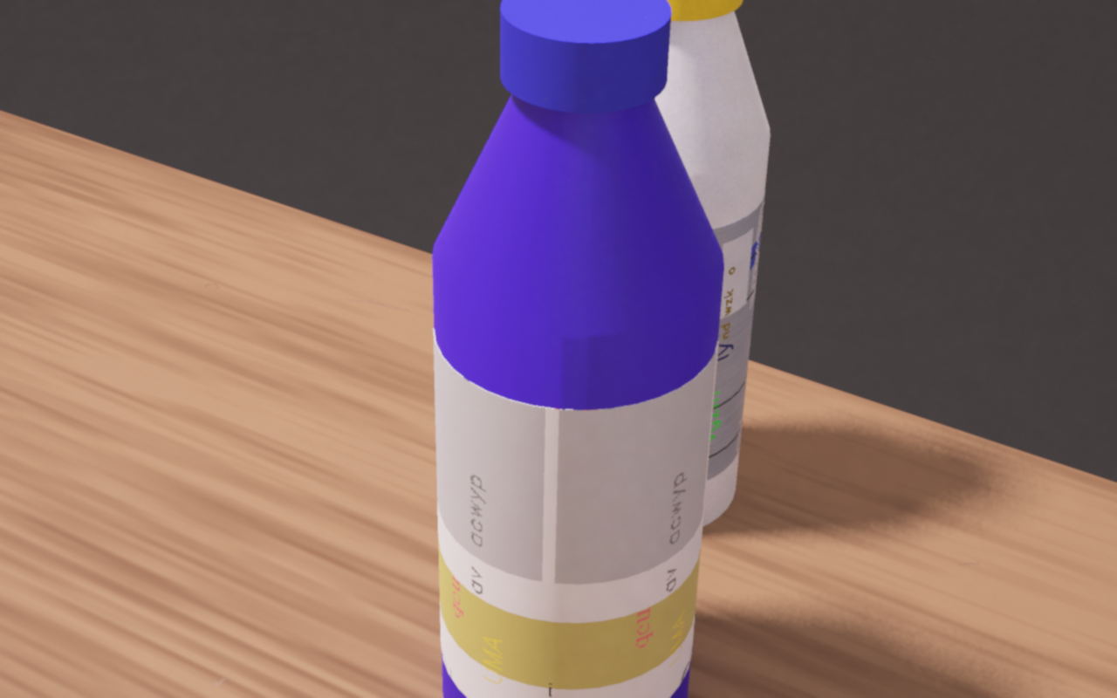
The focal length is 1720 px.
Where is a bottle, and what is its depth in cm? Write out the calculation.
Pixel: (574, 372)
Edges: (434, 349), (717, 349)
Size in the image = 717 - 434 = 283 px
Real size ≈ 5.4 cm
Depth = focal length × real size / size in the image = 1720 × 5.4 / 283 = 32.8 cm
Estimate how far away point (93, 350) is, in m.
0.51
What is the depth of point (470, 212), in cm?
31.6
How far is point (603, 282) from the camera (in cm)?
30.6
